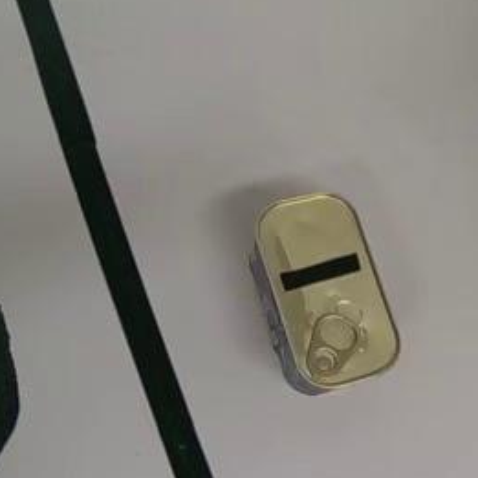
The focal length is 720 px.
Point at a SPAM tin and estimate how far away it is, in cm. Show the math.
Location: (315, 240)
Endpoints: (288, 197), (350, 383)
Span in the image = √((350 - 288)² + (383 - 197)²) = 196 px
True span ≈ 10.1 cm
Distance = focal length × true span / span in the image = 720 × 10.1 / 196 = 37.1 cm
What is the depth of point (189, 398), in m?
0.384
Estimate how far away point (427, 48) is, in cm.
48.3
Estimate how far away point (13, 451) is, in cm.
35.8
